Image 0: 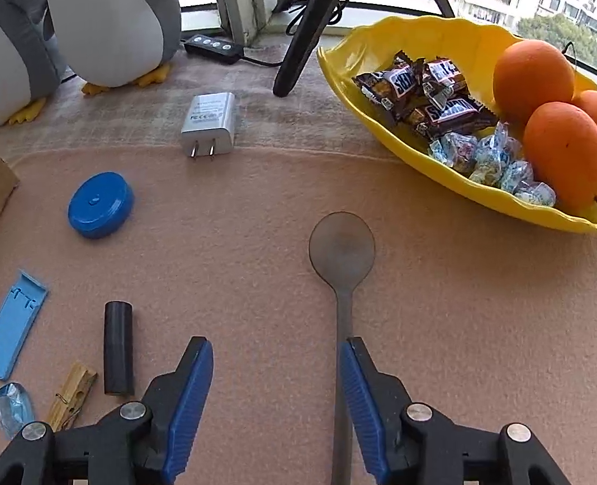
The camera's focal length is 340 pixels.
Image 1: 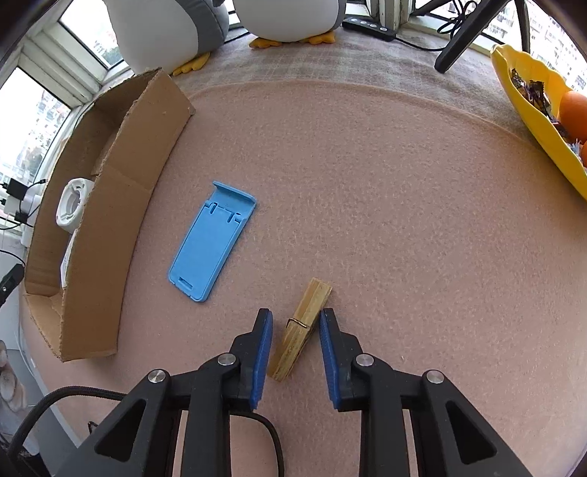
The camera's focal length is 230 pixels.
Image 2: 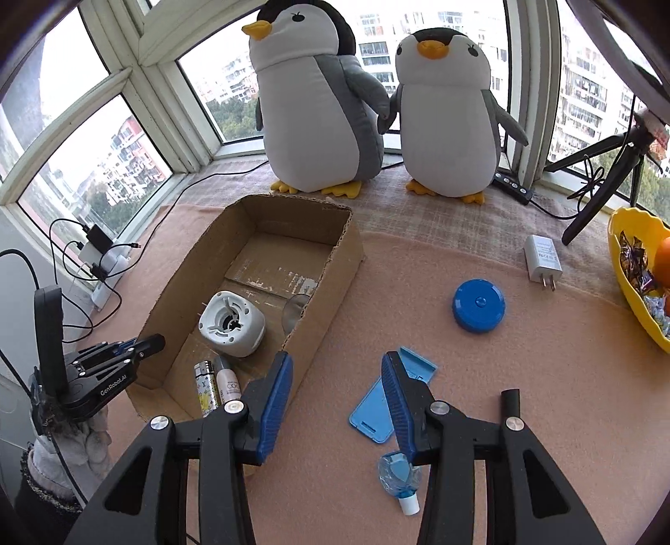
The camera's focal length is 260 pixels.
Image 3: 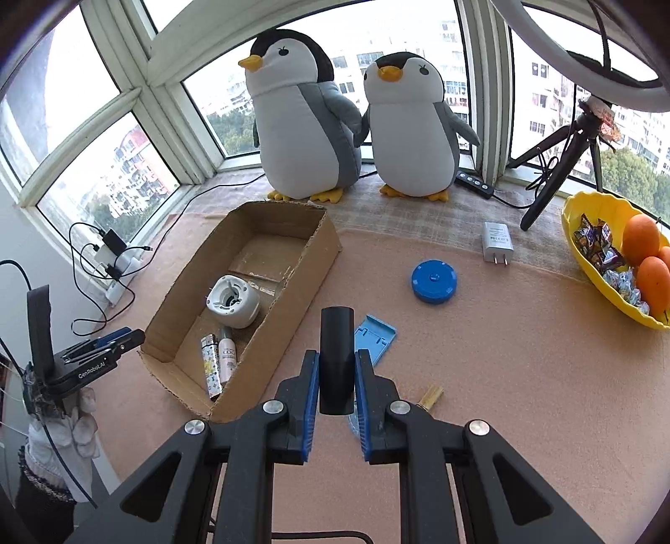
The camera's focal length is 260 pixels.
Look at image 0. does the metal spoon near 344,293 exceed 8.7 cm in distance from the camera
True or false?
True
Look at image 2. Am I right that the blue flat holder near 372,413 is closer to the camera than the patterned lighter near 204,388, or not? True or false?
True
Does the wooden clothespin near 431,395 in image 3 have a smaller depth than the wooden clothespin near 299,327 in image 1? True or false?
False
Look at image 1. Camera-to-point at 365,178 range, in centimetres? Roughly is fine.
14
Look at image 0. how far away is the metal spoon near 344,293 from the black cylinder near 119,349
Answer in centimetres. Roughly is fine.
12
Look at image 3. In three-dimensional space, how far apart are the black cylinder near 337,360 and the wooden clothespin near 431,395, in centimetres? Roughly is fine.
13
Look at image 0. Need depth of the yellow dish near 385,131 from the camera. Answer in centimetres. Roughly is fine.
16
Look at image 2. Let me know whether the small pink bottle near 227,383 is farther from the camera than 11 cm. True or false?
True
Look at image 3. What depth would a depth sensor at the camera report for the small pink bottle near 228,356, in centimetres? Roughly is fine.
26
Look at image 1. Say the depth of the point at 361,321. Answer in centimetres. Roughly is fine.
12
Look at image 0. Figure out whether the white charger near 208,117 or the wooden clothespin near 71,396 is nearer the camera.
wooden clothespin
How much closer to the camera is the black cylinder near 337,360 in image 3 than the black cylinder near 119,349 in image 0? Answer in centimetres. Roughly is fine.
4
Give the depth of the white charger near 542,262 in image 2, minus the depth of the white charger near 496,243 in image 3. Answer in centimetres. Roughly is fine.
-6
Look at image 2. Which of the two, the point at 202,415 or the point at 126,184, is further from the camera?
point at 126,184
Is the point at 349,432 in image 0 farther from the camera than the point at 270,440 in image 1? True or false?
True
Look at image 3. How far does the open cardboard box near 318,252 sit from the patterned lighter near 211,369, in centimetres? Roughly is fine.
18
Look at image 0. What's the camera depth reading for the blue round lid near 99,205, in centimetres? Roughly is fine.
20
